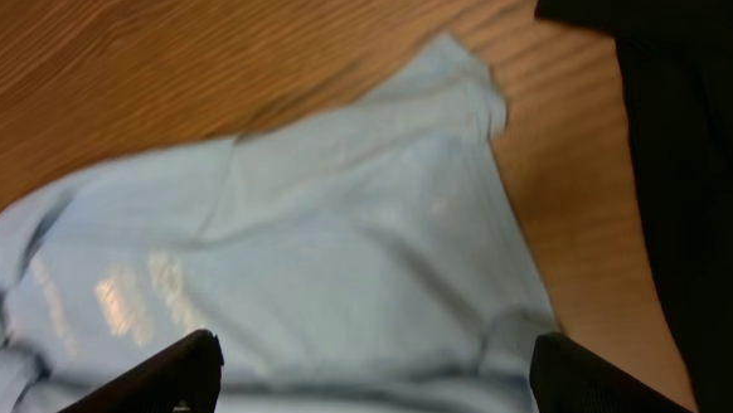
camera to the spot at x=278, y=262 distance pls
Answer in millimetres. Return JSON. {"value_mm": 269}
camera to the spot at x=110, y=282 distance pls
Answer in millimetres. Return JSON. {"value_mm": 316}
camera to the spot at x=582, y=178 distance pls
Answer in millimetres. Return JSON. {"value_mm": 206}
camera to the spot at x=423, y=260 distance pls
Answer in millimetres. Return JSON. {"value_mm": 240}
